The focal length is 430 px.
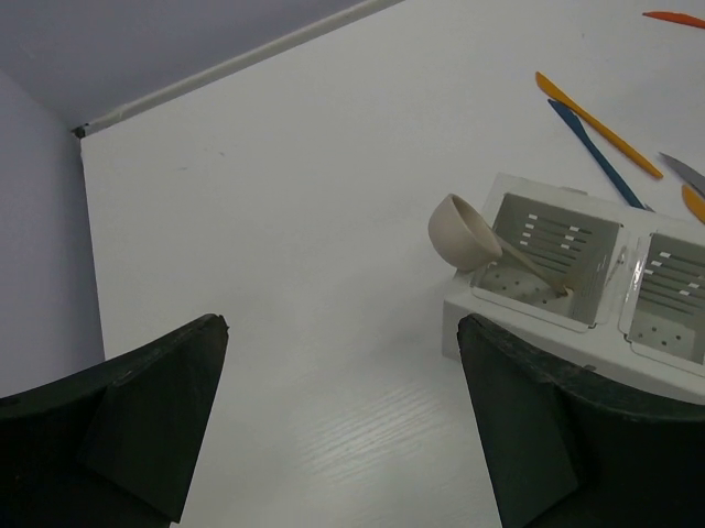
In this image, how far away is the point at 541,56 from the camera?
514 mm

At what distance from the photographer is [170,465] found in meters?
0.105

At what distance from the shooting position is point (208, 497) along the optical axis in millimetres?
363

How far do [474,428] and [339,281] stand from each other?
0.182 metres

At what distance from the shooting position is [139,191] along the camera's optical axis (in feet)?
1.738

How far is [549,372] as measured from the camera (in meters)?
0.090

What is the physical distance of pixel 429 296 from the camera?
0.408 meters

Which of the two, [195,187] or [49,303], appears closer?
[49,303]

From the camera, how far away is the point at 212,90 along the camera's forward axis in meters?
0.590

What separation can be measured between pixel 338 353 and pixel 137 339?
8.40 inches

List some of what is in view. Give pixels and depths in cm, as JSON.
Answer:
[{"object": "beige spoon", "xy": [468, 231], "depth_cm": 24.5}]

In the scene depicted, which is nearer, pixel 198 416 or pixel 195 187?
pixel 198 416

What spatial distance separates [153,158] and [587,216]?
0.505m

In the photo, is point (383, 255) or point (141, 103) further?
point (141, 103)

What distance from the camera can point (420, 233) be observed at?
43.8 cm

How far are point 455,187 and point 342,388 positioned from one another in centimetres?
23.7

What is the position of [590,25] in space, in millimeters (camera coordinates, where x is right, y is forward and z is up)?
(288, 522, 300)

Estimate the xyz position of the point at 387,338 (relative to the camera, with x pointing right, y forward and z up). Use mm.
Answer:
(29, 397, -63)
